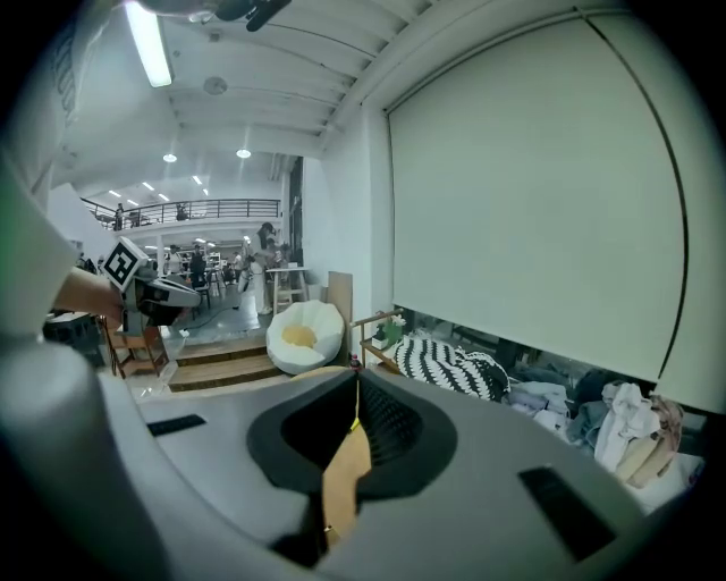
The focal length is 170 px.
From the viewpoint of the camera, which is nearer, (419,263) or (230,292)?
(419,263)

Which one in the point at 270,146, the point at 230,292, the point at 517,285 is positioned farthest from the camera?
the point at 230,292

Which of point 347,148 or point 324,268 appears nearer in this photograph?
point 347,148

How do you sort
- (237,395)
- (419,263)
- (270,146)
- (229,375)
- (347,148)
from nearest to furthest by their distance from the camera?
(237,395), (419,263), (229,375), (347,148), (270,146)

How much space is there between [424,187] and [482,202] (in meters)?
0.45

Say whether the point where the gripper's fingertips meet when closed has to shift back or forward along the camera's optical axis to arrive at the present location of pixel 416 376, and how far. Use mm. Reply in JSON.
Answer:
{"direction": "forward", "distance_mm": 487}

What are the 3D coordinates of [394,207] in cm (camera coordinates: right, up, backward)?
(28.6, 67.9, -135.6)

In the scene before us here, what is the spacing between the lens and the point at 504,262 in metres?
0.71

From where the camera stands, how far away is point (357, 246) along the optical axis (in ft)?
4.97

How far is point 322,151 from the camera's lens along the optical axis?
6.606 feet

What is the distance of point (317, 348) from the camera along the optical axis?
1.64 meters

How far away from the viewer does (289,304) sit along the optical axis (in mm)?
2404

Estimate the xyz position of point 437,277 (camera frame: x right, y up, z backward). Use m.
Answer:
(0.510, 0.067, -1.080)

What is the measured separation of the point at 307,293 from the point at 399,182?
72.35 inches

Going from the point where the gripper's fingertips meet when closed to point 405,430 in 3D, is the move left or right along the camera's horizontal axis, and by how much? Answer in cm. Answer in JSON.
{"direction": "right", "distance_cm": 2.7}

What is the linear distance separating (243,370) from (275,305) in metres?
1.00

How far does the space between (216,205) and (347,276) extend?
14.367ft

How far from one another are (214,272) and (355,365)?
412.2 cm

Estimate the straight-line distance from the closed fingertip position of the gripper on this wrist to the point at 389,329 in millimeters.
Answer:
871

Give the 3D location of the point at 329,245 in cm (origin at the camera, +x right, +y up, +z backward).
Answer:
(-38.8, 52.9, -211.0)

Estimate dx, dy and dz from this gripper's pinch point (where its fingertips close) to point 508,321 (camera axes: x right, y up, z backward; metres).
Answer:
(0.761, -0.121, -0.598)

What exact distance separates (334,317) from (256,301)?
5.734 feet

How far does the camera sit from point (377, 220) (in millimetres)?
1336

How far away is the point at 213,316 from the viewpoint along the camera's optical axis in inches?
96.65

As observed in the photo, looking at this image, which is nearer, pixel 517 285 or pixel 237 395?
pixel 237 395

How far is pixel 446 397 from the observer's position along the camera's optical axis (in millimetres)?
67

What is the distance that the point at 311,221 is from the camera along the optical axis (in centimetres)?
271.8
